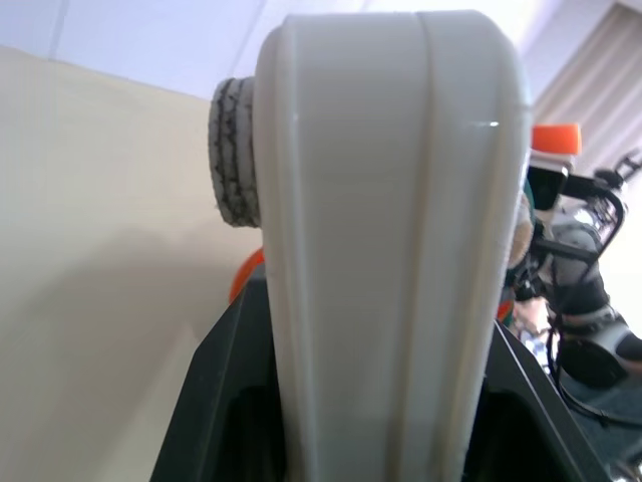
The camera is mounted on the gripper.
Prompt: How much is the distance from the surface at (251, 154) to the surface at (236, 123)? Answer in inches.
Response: 0.2in

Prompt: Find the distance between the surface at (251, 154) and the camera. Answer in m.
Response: 0.061m

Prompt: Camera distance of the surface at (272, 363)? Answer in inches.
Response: 2.4in

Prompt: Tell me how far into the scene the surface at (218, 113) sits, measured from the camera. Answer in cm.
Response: 6.2cm

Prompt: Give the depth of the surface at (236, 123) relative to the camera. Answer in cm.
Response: 6.1cm

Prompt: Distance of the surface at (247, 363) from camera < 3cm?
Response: No

